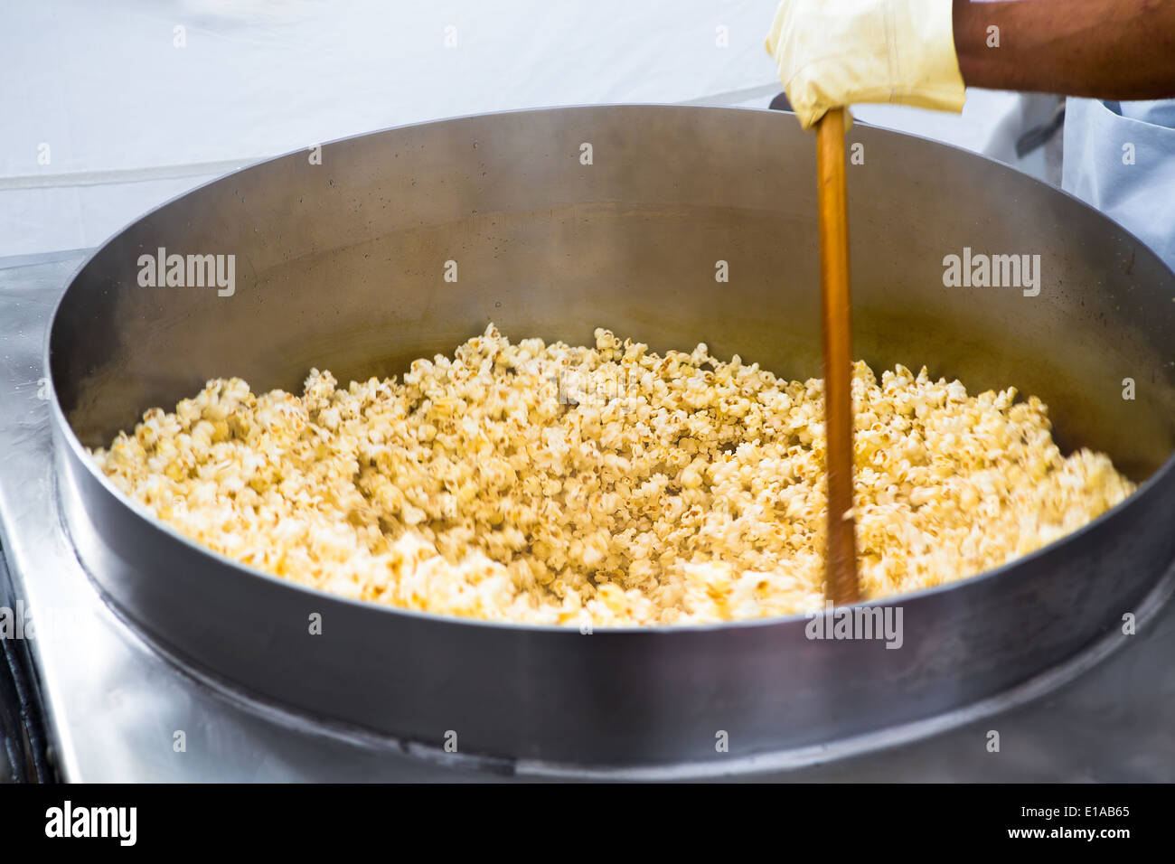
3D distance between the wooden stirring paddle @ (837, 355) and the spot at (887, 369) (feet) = 1.4
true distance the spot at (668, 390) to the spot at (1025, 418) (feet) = 1.3
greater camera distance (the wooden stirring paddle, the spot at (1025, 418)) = spot at (1025, 418)
